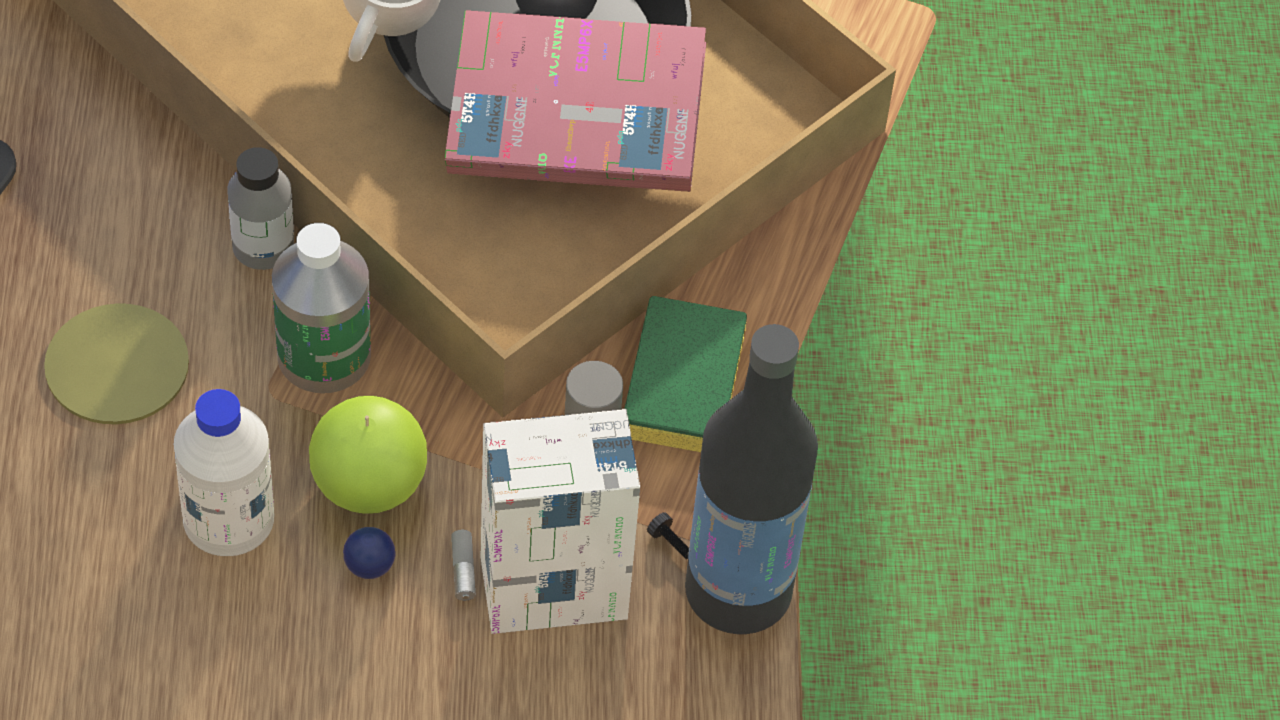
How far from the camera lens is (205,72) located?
2541mm

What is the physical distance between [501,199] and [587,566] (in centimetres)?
37.9

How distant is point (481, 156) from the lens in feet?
7.976

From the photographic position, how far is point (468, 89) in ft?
8.047

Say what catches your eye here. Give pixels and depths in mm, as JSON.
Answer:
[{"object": "bolt", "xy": [664, 530], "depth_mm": 2317}, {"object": "ball", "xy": [369, 552], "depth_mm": 2269}]

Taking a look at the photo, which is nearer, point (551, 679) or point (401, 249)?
point (551, 679)

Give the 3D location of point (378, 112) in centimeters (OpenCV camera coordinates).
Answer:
(-20.1, -19.0, 252.7)

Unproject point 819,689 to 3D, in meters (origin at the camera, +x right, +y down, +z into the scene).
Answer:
(0.174, 0.320, 3.189)

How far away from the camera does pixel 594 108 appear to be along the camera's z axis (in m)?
2.443

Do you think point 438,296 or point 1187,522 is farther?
point 1187,522

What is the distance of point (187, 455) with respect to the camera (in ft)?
7.292

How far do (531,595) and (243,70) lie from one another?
54.3 centimetres

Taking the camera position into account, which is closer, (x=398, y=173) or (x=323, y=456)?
(x=323, y=456)

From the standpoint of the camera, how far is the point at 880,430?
3.363m

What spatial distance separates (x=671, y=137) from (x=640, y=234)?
0.279 feet

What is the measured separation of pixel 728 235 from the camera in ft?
8.065

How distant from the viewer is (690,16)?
2.539 metres

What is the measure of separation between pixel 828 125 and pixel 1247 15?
1.376 m
